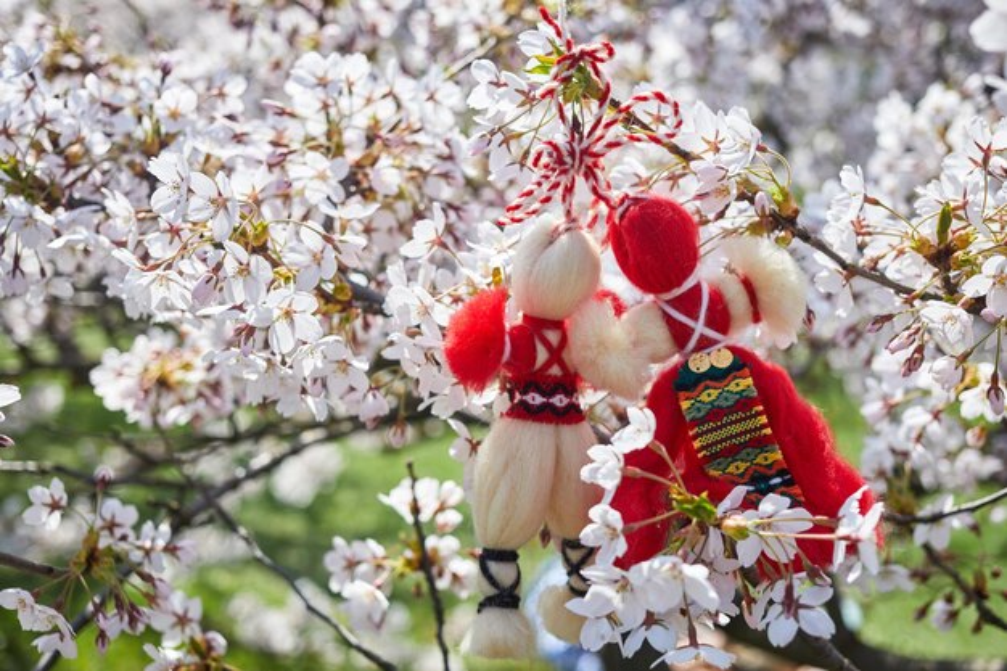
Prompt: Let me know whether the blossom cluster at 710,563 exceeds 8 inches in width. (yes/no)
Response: No

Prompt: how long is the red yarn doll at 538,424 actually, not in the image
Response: 7.1 inches

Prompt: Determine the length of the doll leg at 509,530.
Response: 3.8 inches

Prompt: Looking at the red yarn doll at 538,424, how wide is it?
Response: 3.0 inches

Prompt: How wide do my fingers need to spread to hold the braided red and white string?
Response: 2.2 inches

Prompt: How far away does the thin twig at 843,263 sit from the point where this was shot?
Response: 27.5 inches

